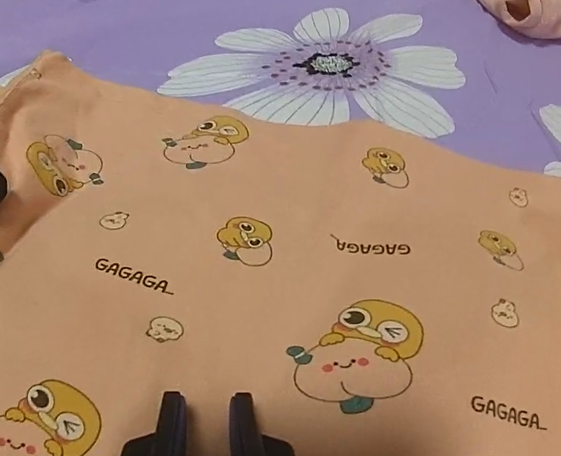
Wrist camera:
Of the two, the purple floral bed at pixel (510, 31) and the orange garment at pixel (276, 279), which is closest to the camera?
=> The orange garment.
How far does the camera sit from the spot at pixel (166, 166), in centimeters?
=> Approx. 20.7 cm.
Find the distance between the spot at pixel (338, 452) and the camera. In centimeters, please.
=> Approx. 10.8 cm.
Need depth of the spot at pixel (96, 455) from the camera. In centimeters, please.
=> Approx. 10.3 cm.
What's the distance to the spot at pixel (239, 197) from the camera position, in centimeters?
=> Approx. 19.0 cm.
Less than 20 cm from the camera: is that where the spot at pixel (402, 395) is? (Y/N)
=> Y.
